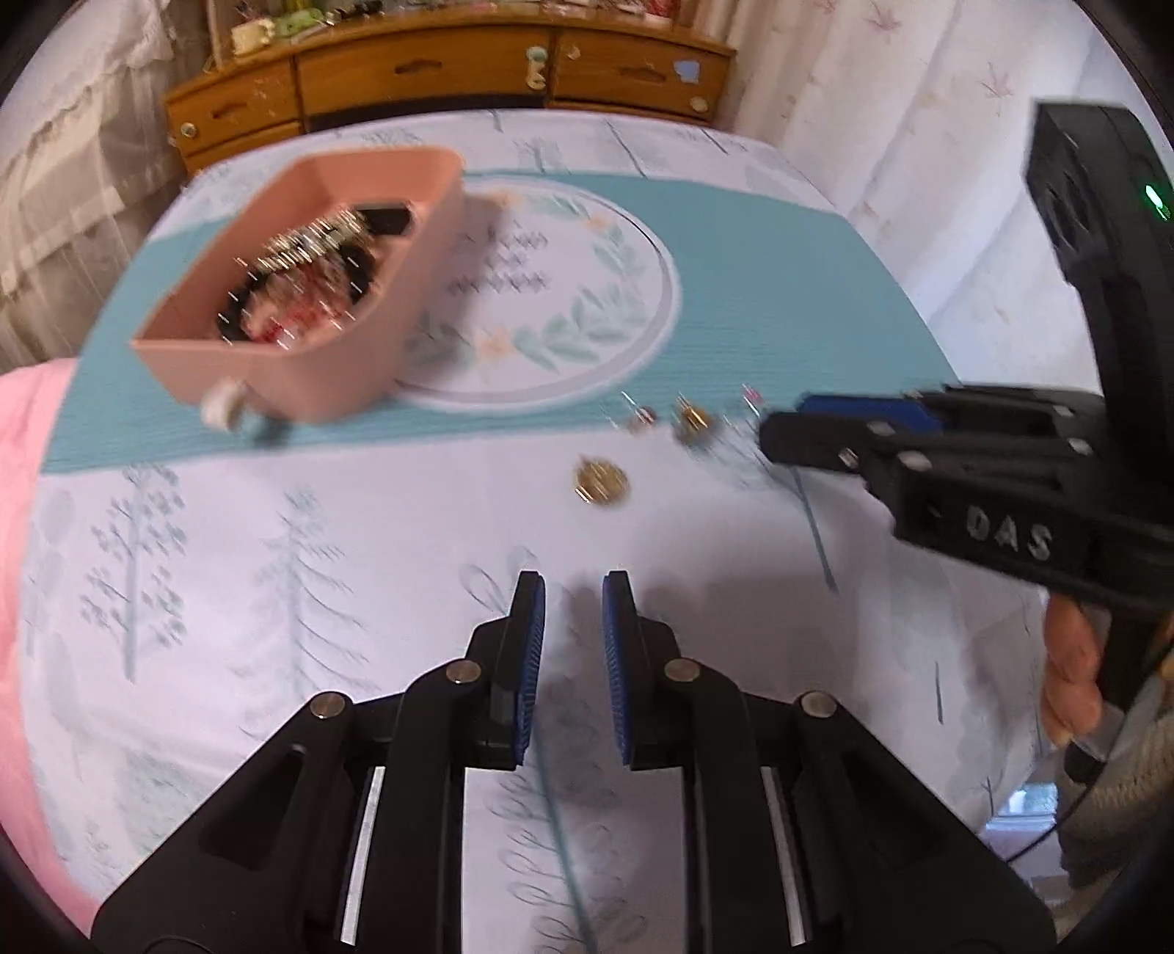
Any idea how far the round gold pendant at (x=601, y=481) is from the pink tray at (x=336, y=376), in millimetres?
110
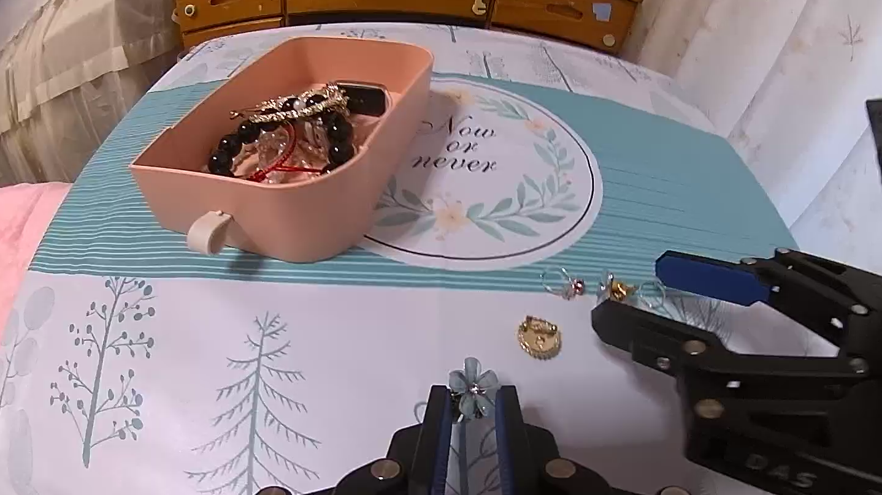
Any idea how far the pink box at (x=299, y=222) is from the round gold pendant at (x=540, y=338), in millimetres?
117
